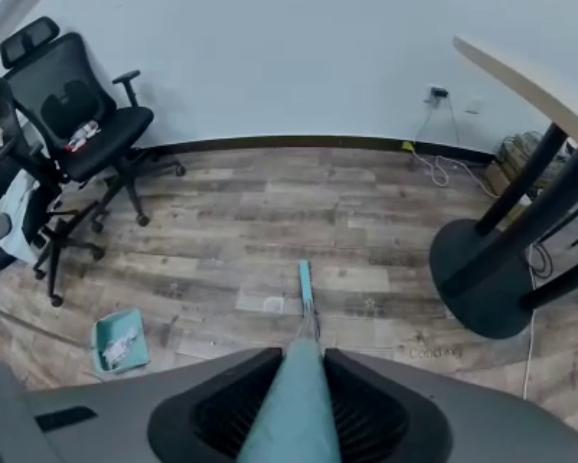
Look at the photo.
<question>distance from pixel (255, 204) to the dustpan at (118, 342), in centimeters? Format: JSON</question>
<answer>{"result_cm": 88.8}</answer>
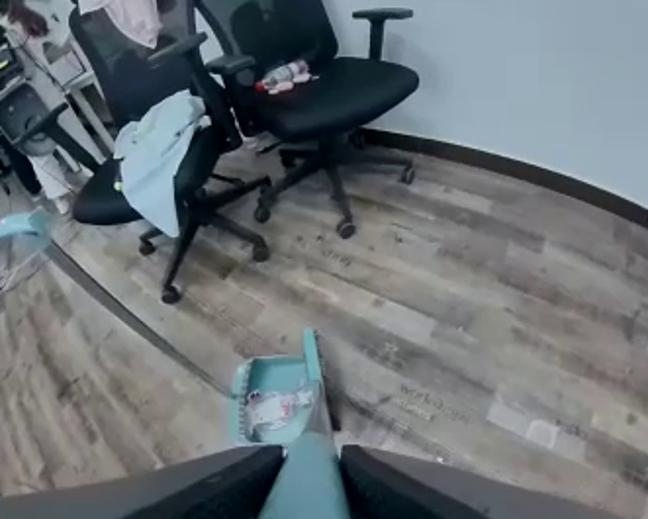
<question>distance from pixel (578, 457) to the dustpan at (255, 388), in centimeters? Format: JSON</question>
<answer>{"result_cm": 86.7}</answer>
